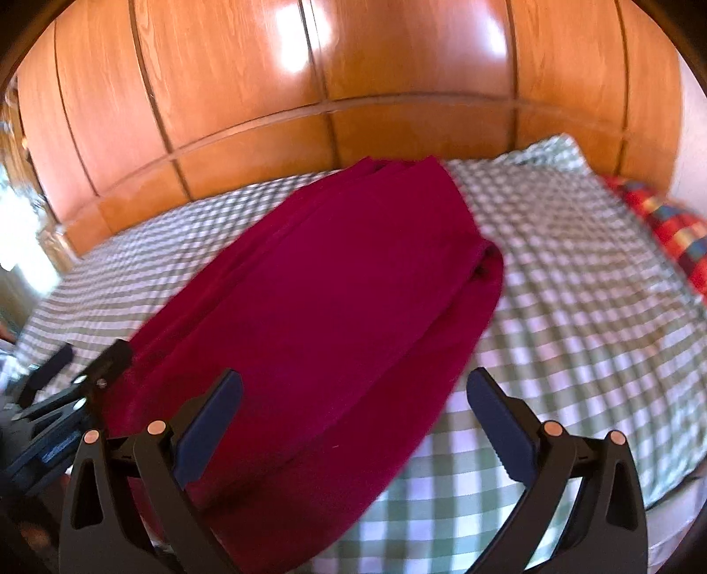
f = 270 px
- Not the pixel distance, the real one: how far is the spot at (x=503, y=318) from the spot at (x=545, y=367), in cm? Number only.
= 5.7
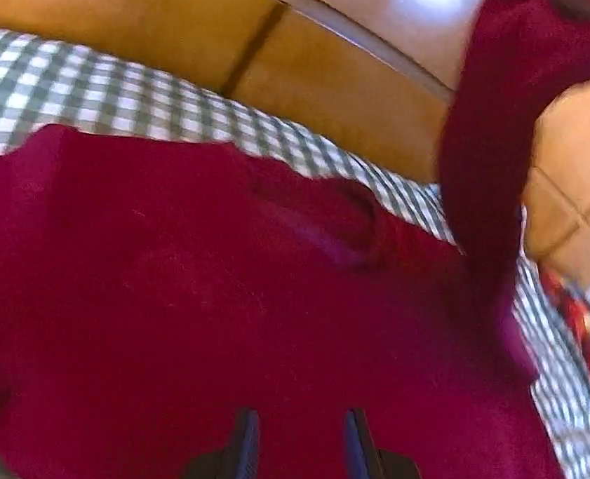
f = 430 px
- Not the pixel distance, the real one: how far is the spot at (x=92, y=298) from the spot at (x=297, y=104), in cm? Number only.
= 38.7
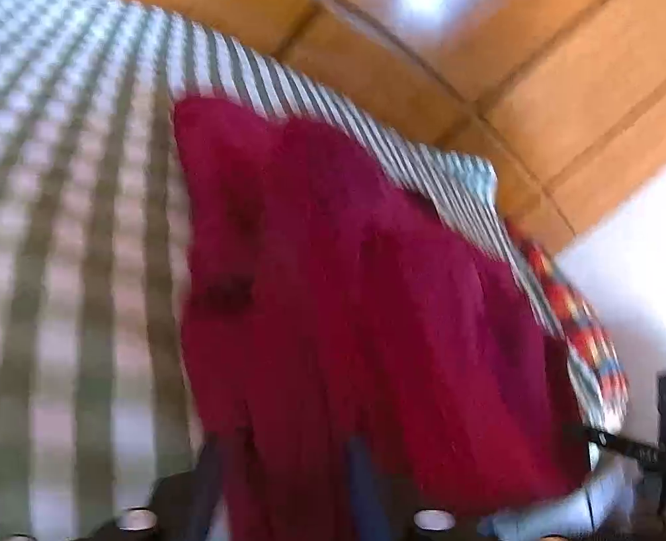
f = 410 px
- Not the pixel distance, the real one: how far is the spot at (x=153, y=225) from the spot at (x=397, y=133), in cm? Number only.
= 60.4
